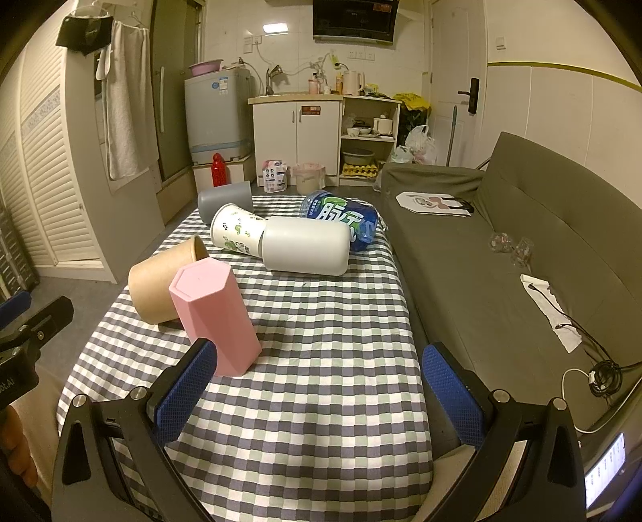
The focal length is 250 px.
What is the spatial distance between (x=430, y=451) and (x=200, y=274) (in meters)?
0.23

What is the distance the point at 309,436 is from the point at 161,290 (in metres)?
0.19

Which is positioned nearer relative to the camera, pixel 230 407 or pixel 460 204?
pixel 230 407

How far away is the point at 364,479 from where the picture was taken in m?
0.13

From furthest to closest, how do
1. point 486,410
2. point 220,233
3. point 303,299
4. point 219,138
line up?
1. point 219,138
2. point 220,233
3. point 303,299
4. point 486,410

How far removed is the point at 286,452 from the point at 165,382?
0.13m

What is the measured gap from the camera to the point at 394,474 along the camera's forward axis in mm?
132

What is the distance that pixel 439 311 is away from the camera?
57.7 cm

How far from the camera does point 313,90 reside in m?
1.64

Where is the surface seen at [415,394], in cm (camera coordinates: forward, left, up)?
(18.9, -8.4, -11.1)

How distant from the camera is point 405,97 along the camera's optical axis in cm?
166.3

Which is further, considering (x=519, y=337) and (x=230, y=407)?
(x=519, y=337)

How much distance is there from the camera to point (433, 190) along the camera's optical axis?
110.7 cm

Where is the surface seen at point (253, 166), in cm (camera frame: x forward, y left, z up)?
(201.8, 60.5, 91.9)

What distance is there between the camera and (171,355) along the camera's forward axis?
213 mm

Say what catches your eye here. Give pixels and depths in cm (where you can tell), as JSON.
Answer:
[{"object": "pink hexagonal cup", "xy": [214, 315], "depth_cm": 16.6}, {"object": "checked tablecloth", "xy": [321, 341], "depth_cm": 23.8}, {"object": "leaf-print paper cup", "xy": [236, 231], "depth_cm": 32.2}, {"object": "blue-labelled water bottle", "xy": [345, 215]}, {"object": "brown paper cup", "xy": [160, 281], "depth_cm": 20.5}, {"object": "grey sofa", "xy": [461, 268], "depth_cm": 67.7}]

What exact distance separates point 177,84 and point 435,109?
2.13 meters

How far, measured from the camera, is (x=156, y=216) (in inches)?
53.87
